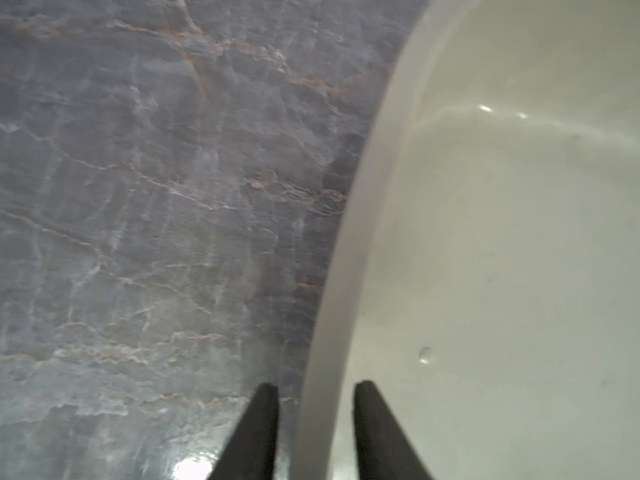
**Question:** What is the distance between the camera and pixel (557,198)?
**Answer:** 13.3 centimeters

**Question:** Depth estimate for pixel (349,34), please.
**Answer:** 13.0 centimeters

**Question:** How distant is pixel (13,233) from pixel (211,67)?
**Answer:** 10.5 centimeters

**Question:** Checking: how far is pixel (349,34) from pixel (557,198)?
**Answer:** 11.7 centimeters

